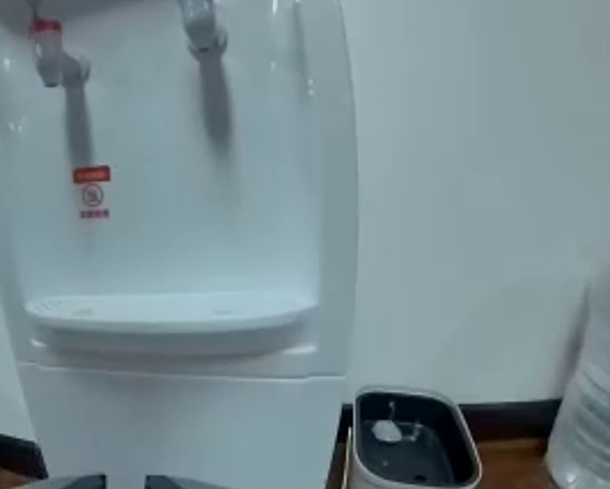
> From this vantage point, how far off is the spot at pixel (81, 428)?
The spot at pixel (81, 428) sits about 23.9 cm away.
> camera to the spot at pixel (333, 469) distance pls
Approximately 62.2 cm.
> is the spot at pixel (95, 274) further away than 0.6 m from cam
No.
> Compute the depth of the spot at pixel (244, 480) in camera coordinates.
26.8 cm.
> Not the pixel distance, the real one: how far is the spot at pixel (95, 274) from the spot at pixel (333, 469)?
60.3 cm
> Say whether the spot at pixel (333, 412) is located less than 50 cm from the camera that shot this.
Yes.
